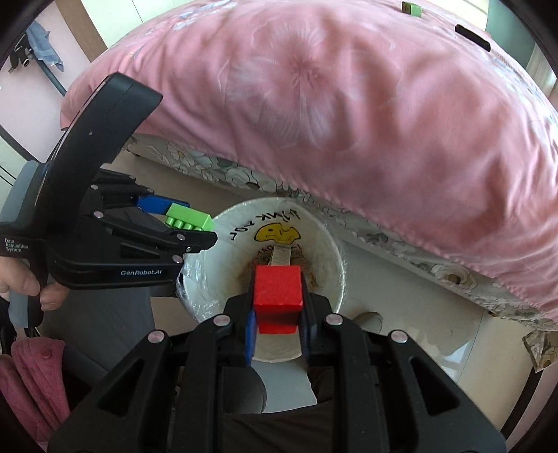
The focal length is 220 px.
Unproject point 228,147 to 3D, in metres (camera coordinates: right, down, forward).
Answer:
(-0.055, -0.092, 0.227)

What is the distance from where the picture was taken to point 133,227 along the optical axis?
0.111 metres

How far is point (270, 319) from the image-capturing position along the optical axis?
0.092m

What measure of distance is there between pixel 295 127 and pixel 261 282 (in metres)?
0.133

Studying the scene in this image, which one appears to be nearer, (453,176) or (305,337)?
(305,337)

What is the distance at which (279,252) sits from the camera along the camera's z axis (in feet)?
1.675

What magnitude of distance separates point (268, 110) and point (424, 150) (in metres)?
0.130

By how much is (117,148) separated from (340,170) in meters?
0.163

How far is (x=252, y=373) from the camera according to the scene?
1.517 feet

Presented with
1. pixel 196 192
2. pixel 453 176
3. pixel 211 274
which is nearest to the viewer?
pixel 453 176

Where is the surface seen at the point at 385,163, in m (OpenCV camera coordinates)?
(0.082, -0.049, 0.143)

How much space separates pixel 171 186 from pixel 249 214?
0.513m

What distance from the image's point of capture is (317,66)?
12.5 centimetres

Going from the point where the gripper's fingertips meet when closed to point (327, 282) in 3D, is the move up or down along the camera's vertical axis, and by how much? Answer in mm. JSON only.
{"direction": "down", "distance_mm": 57}

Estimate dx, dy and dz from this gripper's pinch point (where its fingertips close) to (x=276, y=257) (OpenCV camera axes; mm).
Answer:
(-4, 34, 377)

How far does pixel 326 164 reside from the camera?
0.180 meters

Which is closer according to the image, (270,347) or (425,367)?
(425,367)

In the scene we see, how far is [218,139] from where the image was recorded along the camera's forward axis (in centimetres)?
22.0

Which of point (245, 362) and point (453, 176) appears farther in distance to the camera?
point (453, 176)

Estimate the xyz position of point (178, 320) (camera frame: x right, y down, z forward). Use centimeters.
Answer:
(-31.6, 29.8, 58.7)

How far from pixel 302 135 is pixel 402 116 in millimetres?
84

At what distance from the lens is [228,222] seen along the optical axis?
1.195 feet

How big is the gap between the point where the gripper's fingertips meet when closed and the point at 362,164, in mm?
113

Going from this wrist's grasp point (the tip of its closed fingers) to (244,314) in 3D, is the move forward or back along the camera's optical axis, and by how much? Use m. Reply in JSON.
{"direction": "back", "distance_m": 0.048}

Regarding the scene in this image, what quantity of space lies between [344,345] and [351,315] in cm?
52.9

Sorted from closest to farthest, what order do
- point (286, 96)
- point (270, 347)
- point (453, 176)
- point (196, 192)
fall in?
point (453, 176), point (286, 96), point (270, 347), point (196, 192)

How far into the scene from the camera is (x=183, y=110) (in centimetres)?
20.0
